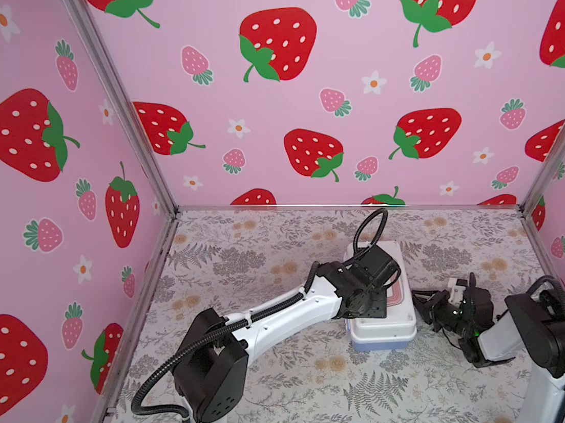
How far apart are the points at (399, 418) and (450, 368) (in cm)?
17.5
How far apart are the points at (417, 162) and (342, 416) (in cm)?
74.7
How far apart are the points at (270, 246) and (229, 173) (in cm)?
26.6
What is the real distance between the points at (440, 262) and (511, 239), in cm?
25.7
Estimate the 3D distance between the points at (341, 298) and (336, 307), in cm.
1.7
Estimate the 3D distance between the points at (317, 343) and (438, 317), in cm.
30.4
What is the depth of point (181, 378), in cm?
50.6
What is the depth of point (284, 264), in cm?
110.0
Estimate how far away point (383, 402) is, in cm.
85.2
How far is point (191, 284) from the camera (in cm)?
105.5
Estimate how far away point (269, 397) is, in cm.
85.9
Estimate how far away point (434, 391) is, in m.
0.87
